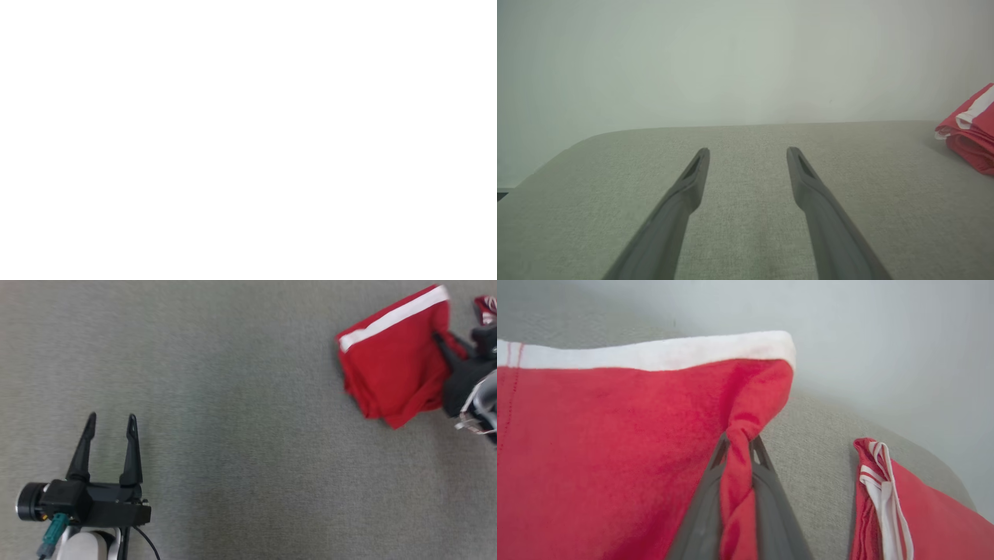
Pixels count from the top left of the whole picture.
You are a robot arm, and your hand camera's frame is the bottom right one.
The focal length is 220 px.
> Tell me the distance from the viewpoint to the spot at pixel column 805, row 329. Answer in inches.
13.9in
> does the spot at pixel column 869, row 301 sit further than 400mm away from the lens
no
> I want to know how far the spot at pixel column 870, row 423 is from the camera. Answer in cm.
28.8cm
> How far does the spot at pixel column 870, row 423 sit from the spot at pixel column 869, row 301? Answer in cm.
17.1cm
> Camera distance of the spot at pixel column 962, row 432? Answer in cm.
38.0cm
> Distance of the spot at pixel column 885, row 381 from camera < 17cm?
no
